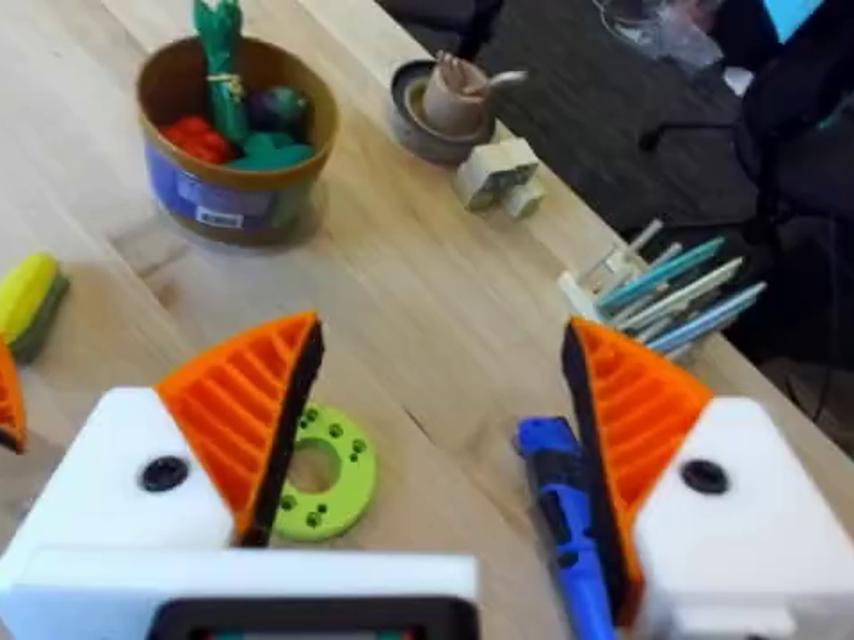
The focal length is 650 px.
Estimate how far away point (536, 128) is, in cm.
227.7
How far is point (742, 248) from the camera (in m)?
2.15
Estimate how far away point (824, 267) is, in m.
1.46
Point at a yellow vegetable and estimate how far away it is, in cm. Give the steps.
Pixel: (20, 292)
Edges: (1, 280), (39, 307)
Span in the image = sqrt((39 - 1)**2 + (307 - 280)**2) = 47 px
Physical span ~ 3.1 cm
Depth = focal length * physical span / span in the image = 650 * 3.1 / 47 = 42.9 cm
